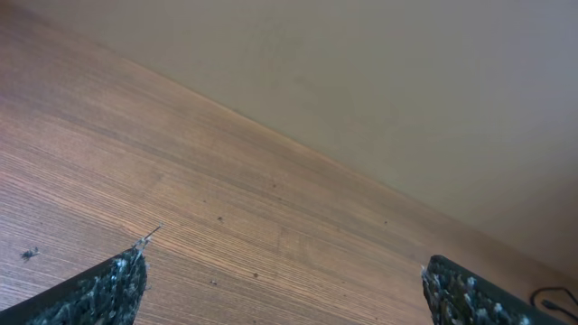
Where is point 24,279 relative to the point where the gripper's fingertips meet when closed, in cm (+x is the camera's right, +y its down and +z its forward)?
(-18.8, 4.9, 11.2)

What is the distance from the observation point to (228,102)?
23.98 inches

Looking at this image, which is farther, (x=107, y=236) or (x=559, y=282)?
(x=559, y=282)

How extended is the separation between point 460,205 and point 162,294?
705 mm

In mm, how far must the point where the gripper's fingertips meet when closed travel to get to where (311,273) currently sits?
272

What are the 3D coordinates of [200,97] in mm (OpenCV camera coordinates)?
(-180, -133, 587)

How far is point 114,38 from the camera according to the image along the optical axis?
55.6 cm

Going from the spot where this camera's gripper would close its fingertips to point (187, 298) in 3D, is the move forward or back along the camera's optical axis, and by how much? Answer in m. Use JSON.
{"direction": "forward", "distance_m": 0.157}

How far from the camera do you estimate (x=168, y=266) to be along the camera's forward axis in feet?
0.877

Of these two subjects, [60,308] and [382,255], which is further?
[382,255]

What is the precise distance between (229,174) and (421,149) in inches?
17.28

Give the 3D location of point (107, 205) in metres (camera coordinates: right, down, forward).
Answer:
(-0.180, 0.042, 0.287)

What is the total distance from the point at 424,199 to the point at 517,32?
1.256 ft

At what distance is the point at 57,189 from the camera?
275mm

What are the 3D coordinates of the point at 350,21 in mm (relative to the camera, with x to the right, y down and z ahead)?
(111, -257, 527)

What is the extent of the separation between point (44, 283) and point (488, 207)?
0.836 metres

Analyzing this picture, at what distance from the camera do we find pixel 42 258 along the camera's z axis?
22.3 cm

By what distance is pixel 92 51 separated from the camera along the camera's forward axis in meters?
0.520

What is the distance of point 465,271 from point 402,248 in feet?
1.495

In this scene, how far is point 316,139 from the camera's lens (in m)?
0.644

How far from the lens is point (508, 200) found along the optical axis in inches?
27.69

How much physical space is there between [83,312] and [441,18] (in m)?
0.626

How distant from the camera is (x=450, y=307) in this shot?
0.269ft

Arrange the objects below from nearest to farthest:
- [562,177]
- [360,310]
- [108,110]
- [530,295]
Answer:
1. [360,310]
2. [108,110]
3. [530,295]
4. [562,177]

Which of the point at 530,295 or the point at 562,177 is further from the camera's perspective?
the point at 562,177

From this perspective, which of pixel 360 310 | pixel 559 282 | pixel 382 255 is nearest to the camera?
pixel 360 310

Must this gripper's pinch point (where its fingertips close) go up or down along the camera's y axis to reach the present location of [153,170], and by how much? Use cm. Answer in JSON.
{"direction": "up", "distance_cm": 2.5}
